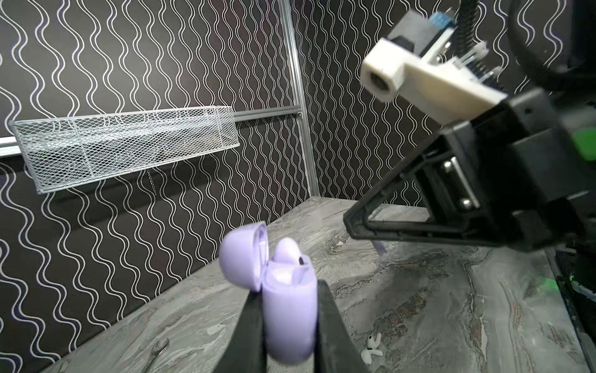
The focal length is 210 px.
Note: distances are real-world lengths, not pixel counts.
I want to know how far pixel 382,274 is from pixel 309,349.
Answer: ~46.0 centimetres.
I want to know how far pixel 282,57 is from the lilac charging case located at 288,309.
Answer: ~99.9 centimetres.
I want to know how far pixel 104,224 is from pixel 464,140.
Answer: ~67.0 centimetres.
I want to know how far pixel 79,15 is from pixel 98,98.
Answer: ~16.9 centimetres.
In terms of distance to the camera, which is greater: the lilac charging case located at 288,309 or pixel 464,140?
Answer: Pixel 464,140.
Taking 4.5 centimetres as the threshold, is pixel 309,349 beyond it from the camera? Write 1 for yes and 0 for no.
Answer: 1
